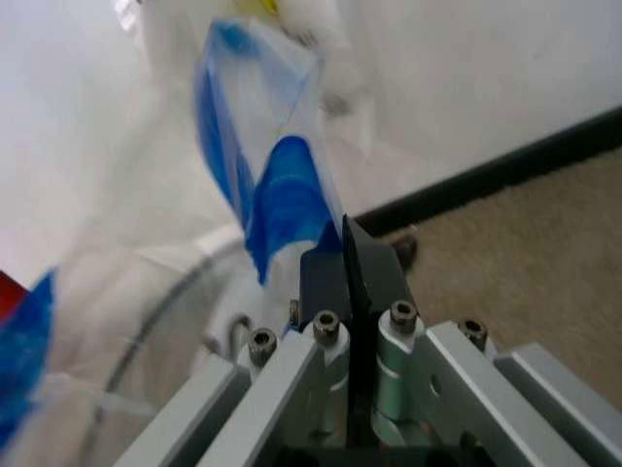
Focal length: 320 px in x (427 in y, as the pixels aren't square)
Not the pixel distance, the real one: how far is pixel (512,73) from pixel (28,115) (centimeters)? 73.0
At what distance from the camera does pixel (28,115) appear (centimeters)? 50.9
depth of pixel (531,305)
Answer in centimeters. 39.7
